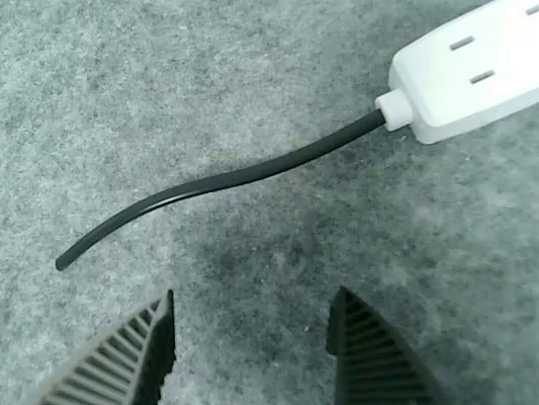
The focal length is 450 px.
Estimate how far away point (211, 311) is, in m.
0.145
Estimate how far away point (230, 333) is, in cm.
14.3
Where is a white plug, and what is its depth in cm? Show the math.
Location: (475, 72)
Endpoints: (451, 22), (495, 120)
Apparent size = √((495 − 451)² + (120 − 22)²) = 107 px
Real size ≈ 2.9 cm
Distance from the camera = focal length × real size / apparent size = 450 × 2.9 / 107 = 12.2 cm
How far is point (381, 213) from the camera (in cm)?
13.5
